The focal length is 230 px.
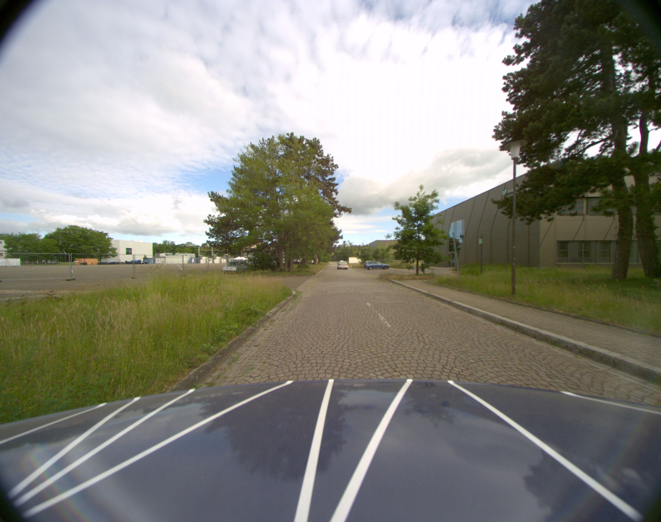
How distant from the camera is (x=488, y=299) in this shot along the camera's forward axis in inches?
346

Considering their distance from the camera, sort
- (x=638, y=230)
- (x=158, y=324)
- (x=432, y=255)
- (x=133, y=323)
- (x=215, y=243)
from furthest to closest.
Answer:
(x=215, y=243) > (x=432, y=255) > (x=638, y=230) > (x=158, y=324) > (x=133, y=323)

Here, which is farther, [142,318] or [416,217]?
[416,217]

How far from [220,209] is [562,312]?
25.4 m

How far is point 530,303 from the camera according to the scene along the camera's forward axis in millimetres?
7280

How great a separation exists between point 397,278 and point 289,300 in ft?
34.2

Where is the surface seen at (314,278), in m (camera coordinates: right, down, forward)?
(-1.67, 1.42, 21.67)

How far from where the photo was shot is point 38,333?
378 cm

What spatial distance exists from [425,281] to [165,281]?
1545 cm

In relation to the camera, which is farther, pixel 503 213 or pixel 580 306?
pixel 503 213

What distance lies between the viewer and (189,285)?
7934 mm

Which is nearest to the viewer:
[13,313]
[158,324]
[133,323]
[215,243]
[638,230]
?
[133,323]

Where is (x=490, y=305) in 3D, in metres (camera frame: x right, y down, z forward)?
(5.46, 1.43, 8.00)

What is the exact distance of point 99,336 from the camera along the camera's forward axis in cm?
374

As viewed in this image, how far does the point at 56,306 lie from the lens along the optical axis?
598 cm

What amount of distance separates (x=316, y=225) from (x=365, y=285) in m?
10.4

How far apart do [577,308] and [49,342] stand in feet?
36.5

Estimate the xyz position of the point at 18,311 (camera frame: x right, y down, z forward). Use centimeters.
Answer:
(-755, 115, 560)

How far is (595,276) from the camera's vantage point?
15.5 meters

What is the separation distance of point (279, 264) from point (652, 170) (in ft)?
80.7

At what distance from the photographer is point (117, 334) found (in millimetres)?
3324

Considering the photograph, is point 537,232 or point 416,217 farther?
point 537,232

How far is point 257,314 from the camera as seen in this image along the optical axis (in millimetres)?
6368
